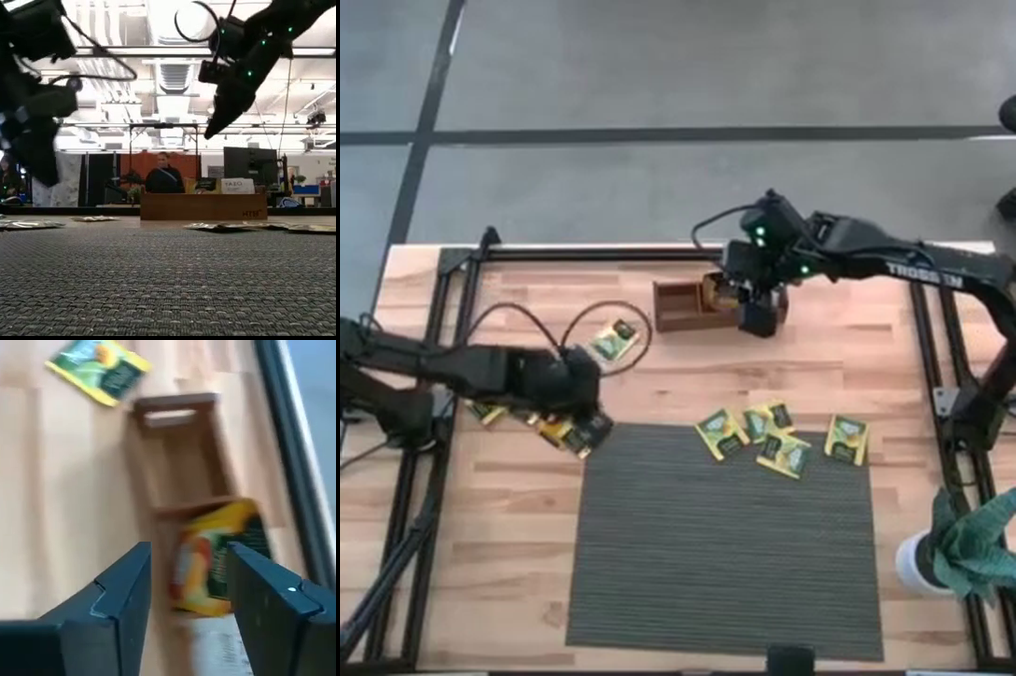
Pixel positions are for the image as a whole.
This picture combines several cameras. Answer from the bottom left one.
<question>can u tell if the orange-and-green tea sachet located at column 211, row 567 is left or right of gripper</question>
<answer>Right.</answer>
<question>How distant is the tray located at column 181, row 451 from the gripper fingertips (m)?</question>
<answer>0.187 m.</answer>
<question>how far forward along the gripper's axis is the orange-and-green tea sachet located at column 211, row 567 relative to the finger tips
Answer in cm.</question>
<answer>8.4 cm.</answer>
